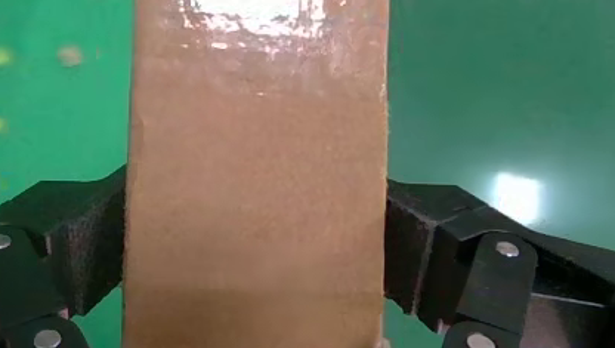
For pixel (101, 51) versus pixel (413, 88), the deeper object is pixel (413, 88).
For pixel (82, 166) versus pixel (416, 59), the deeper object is pixel (416, 59).
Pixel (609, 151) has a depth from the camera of 0.746 metres.
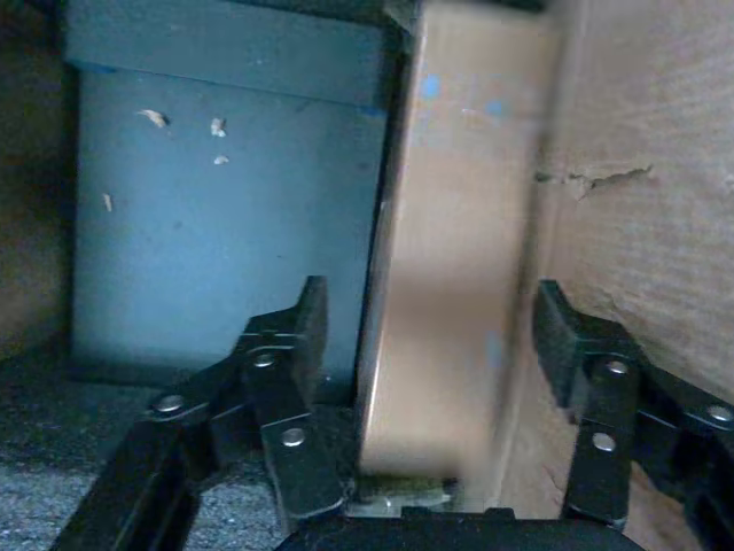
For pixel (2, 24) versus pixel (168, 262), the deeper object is pixel (168, 262).
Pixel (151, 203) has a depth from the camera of 0.337 metres.
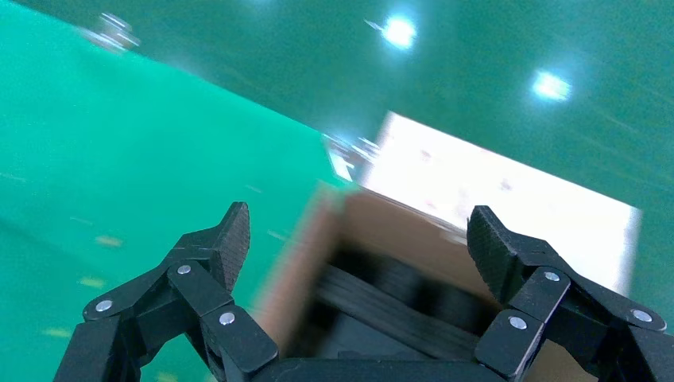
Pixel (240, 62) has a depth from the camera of 0.482 metres.
